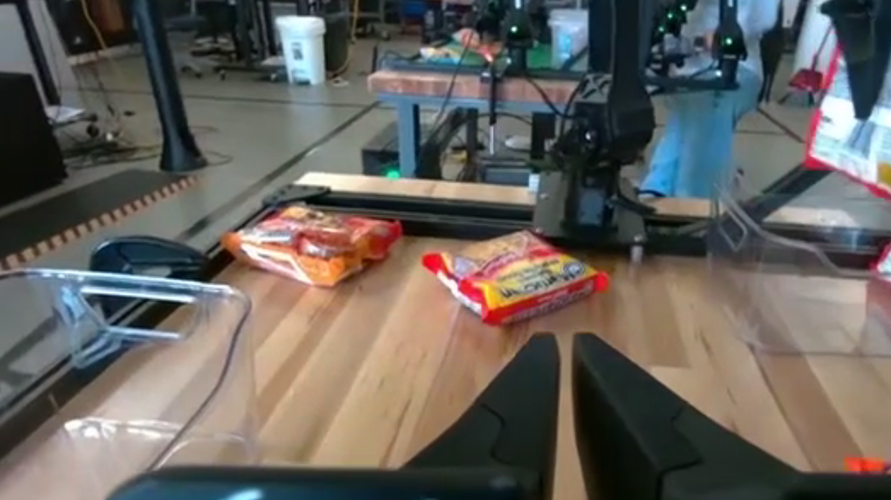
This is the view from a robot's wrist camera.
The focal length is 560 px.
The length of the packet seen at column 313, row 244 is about 6.0 inches.
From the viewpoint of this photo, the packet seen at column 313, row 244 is 20.7 inches away.
